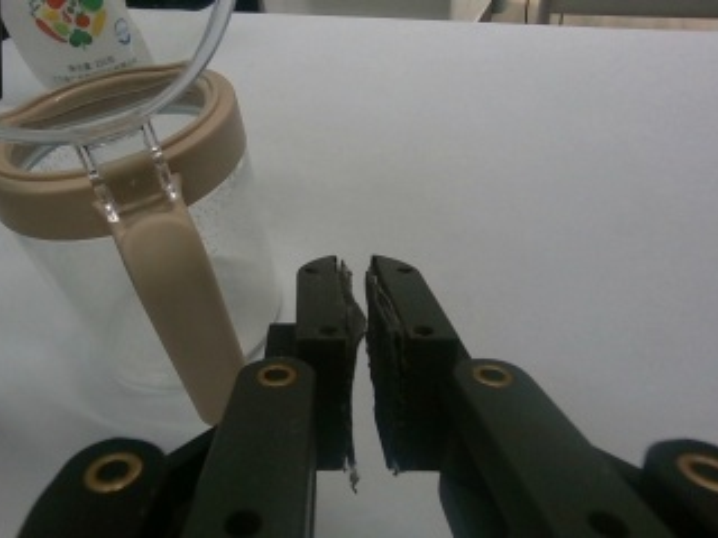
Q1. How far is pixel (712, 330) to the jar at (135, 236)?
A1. Around 0.198 metres

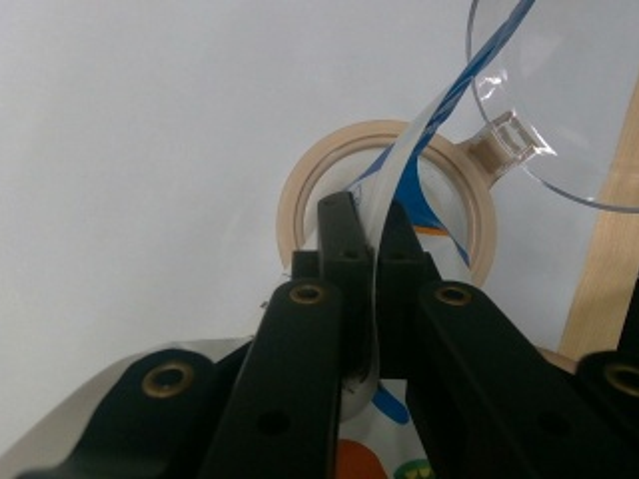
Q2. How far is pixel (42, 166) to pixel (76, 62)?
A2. Around 0.065 metres

